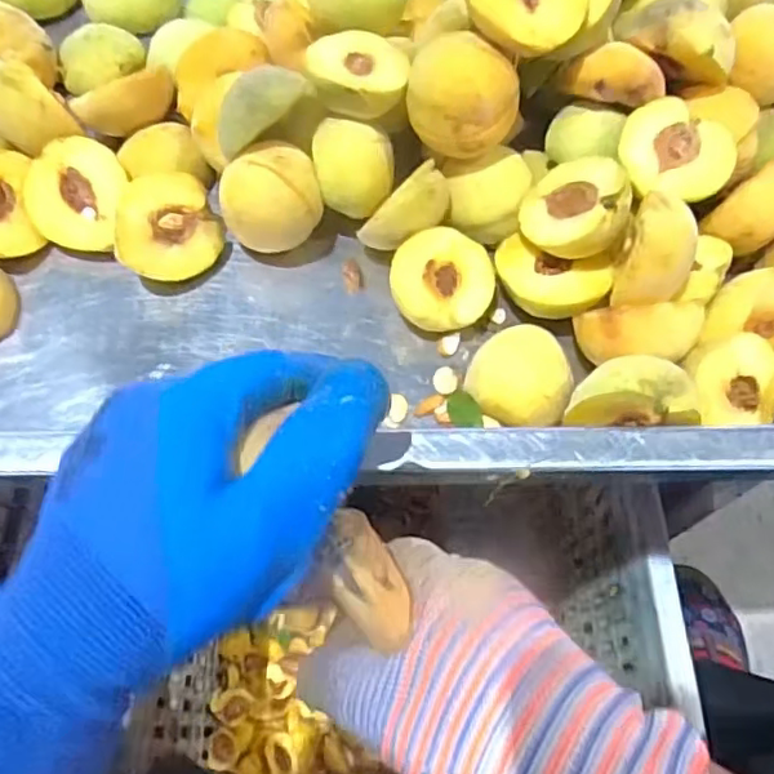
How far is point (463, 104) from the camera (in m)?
0.362
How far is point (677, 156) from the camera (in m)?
0.365
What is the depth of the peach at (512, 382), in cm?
37.0
